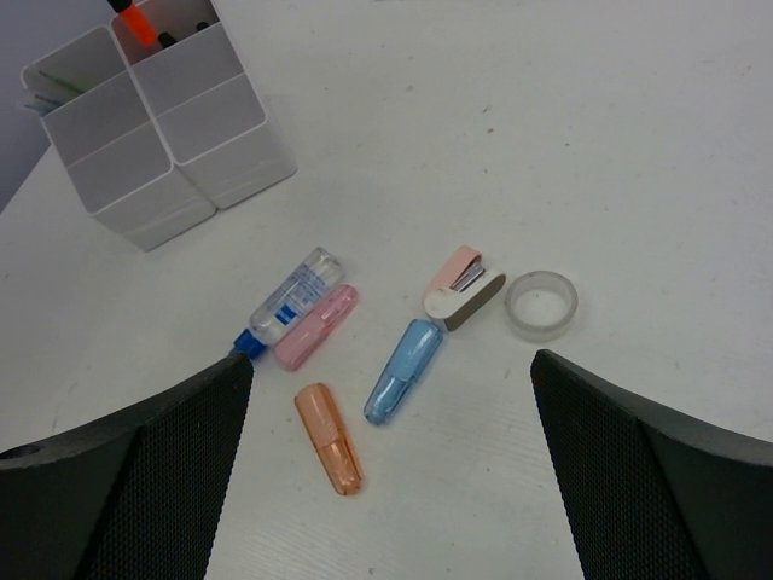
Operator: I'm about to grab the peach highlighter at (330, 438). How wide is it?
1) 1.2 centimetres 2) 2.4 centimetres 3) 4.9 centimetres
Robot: 2
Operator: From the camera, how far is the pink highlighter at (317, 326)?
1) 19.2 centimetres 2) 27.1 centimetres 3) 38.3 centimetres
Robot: 3
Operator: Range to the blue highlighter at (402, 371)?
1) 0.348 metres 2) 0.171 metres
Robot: 1
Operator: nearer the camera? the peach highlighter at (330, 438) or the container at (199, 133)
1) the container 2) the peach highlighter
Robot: 2
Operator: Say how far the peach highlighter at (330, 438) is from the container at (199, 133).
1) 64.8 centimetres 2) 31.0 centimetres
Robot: 2
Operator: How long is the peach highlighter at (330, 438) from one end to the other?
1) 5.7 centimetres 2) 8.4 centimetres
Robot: 2
